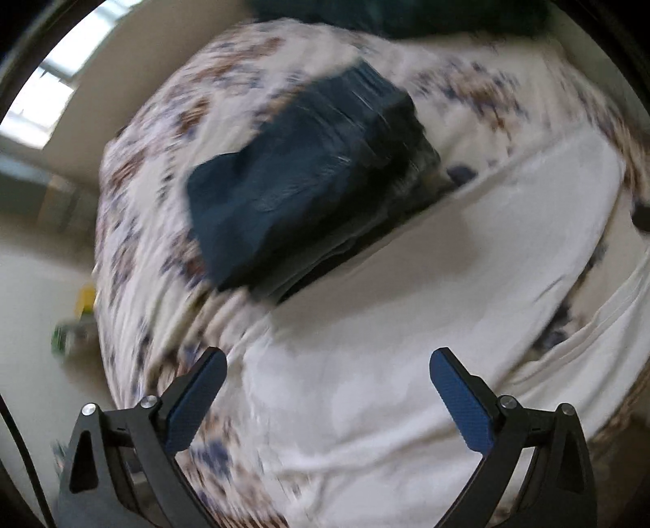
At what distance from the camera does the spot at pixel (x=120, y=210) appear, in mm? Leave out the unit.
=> 561
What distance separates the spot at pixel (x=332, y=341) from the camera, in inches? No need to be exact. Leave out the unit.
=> 10
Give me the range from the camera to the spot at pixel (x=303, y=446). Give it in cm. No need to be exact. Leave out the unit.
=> 26
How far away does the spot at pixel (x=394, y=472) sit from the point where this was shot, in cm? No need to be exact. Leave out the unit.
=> 21
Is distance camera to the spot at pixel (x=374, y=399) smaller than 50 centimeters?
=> Yes
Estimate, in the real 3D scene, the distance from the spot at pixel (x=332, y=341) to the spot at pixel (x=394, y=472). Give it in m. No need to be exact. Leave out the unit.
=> 0.18
